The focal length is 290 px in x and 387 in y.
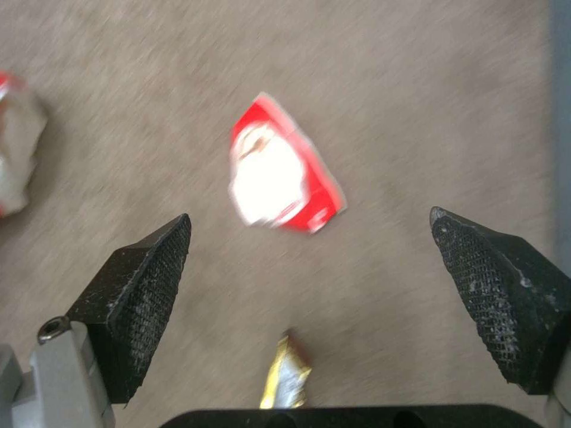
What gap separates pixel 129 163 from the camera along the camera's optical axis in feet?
1.267

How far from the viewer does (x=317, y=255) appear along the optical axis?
14.88 inches

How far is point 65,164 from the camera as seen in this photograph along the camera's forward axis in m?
0.375

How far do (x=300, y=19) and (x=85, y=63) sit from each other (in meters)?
0.338

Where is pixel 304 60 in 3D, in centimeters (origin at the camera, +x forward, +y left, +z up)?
(46.8, -3.1, 18.7)

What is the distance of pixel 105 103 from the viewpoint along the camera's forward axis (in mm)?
407

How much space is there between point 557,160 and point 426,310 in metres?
0.295

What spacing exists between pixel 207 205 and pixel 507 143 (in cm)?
47.1

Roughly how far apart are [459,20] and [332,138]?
329mm

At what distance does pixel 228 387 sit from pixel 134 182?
9.07 inches

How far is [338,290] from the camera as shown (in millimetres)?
369

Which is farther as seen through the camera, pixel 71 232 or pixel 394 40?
pixel 394 40

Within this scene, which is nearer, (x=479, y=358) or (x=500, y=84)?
(x=479, y=358)

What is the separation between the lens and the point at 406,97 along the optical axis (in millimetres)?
467

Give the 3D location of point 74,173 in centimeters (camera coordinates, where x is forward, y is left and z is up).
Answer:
(37.3, 27.5, 4.1)

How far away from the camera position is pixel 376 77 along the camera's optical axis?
1.553 ft

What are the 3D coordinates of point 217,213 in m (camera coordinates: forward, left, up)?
(0.381, 0.089, 0.002)

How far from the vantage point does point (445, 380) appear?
0.350m

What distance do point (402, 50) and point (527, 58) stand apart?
9.31 inches

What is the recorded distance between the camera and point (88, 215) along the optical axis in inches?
14.20
